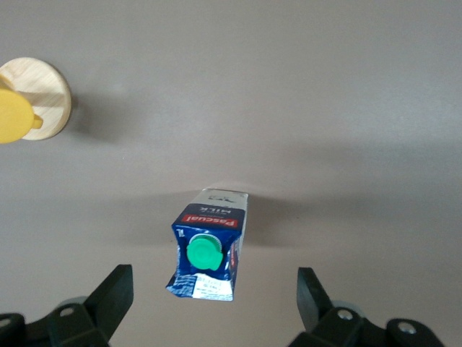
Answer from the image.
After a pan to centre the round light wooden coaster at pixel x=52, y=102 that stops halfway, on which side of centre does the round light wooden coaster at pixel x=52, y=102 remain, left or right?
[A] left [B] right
A
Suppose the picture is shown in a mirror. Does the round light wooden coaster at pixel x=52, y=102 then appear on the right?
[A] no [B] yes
B
